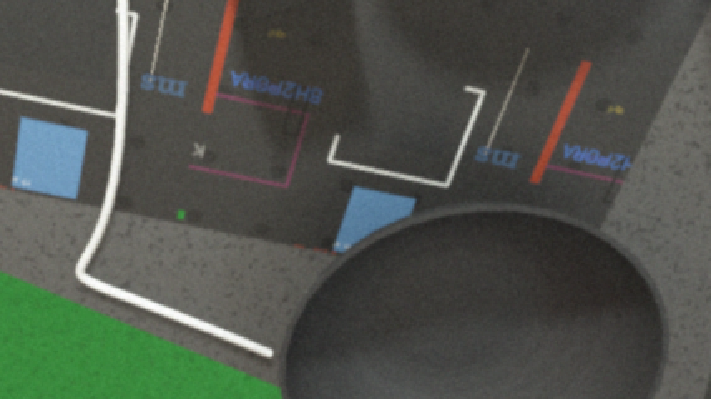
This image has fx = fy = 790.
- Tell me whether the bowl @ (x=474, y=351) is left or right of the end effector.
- Right
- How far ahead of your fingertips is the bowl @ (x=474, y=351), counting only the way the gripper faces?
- About 25.4 centimeters
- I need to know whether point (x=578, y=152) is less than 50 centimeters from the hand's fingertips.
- Yes
